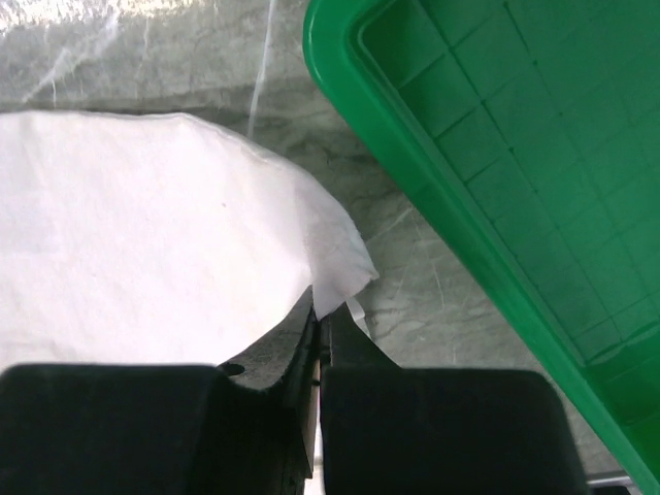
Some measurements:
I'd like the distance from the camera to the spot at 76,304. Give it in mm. 213 mm.
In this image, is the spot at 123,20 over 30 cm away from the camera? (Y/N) N.
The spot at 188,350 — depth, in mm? 236 mm.
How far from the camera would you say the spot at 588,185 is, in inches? 7.9 in.
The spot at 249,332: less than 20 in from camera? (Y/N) Y.
